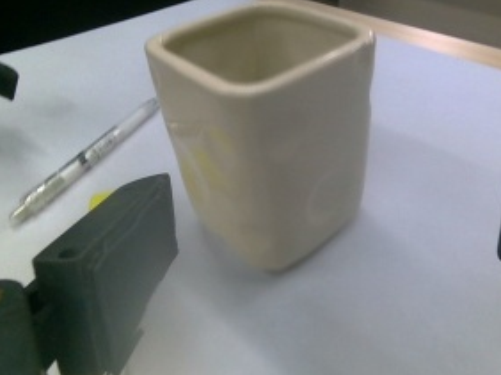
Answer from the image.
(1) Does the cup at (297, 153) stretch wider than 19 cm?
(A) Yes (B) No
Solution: B
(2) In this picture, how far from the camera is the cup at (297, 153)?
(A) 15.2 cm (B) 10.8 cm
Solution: A
